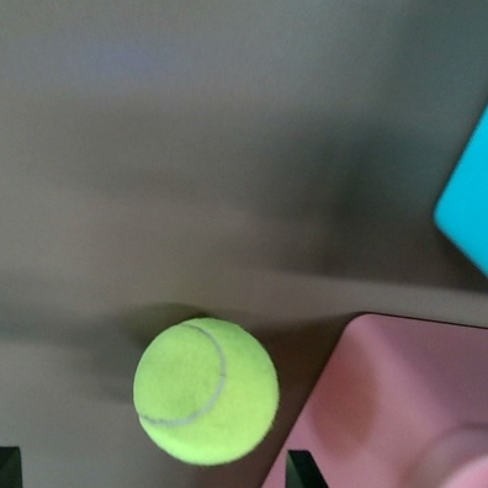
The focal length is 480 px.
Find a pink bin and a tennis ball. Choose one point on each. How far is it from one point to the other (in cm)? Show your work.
Pink bin: at (439, 425), depth ~ 18.4 cm
Tennis ball: at (206, 391), depth ~ 19.6 cm
Difference across the image ~ 9.1 cm
Depth difference = 19.6 - 18.4 = 1.2 cm
Total distance = sqrt(difference across the image**2 + depth difference**2) = sqrt(9.1**2 + 1.2**2) = 9.2 cm
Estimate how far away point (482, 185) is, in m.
0.195
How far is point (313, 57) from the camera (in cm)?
17.9
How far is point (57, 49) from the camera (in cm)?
16.4
